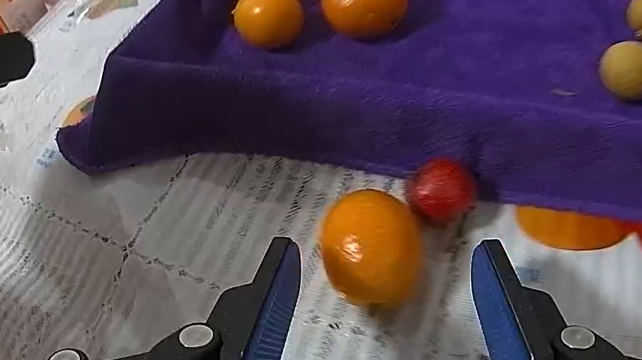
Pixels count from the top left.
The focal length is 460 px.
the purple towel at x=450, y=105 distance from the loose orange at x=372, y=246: 49 mm
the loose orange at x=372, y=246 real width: 31 mm
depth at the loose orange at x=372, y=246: 122 mm
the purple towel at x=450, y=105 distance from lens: 139 mm
